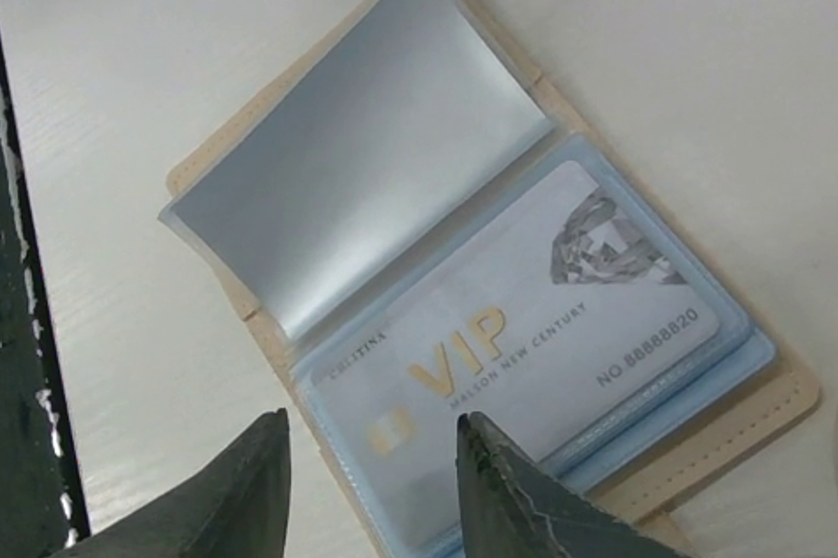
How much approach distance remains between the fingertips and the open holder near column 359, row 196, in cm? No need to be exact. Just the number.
8
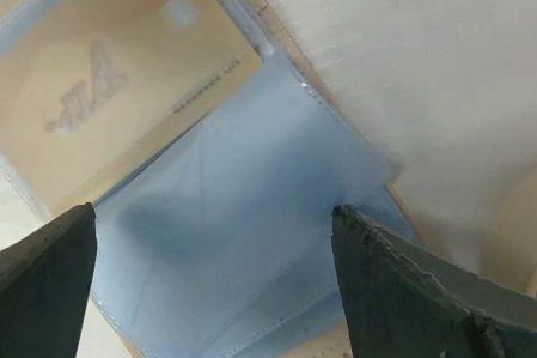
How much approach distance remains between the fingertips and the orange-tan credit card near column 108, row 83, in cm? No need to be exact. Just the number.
4
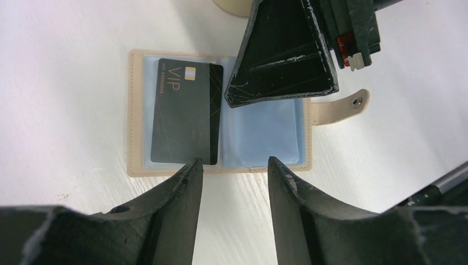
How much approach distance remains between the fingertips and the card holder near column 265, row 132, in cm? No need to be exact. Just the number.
5
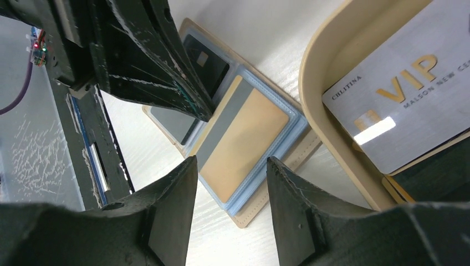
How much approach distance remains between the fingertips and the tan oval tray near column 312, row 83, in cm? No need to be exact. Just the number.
2
